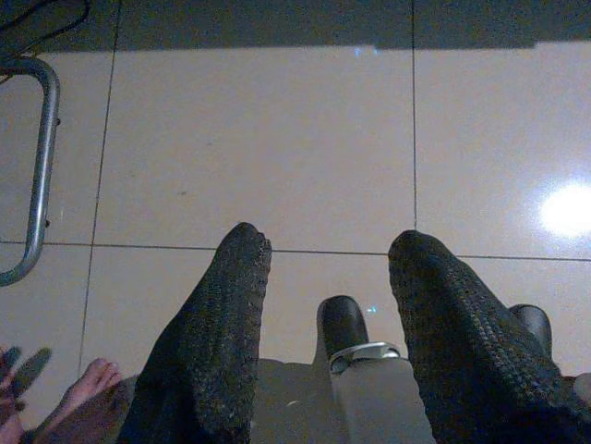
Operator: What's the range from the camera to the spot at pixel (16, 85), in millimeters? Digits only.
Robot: 736
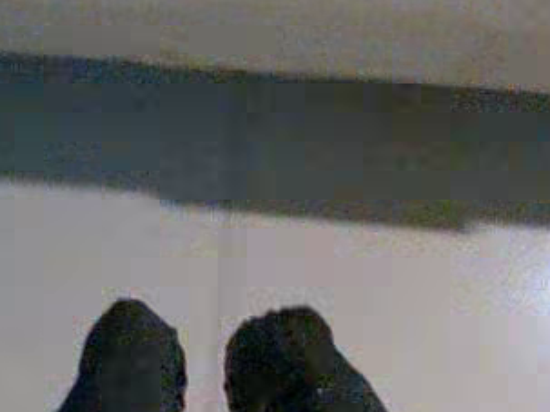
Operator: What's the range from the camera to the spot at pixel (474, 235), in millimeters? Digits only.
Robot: 670
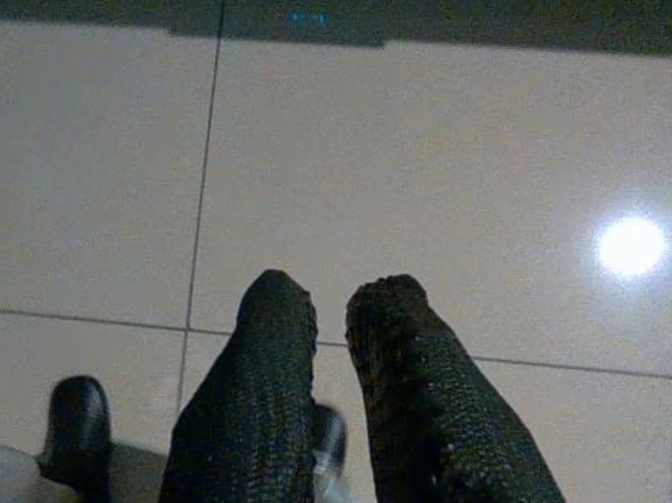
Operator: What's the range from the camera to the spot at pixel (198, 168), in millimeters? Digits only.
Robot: 683
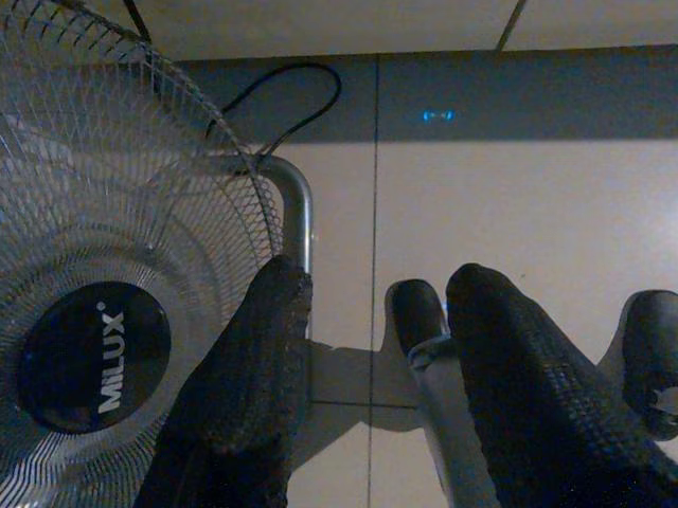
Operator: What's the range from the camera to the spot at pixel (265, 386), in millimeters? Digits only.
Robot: 64
